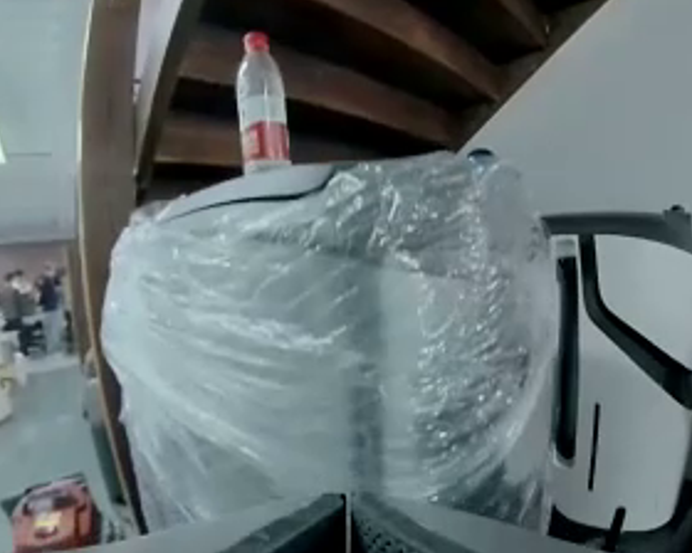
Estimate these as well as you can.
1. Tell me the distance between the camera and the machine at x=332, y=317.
272 millimeters
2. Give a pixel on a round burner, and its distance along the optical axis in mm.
I can't see the round burner here.
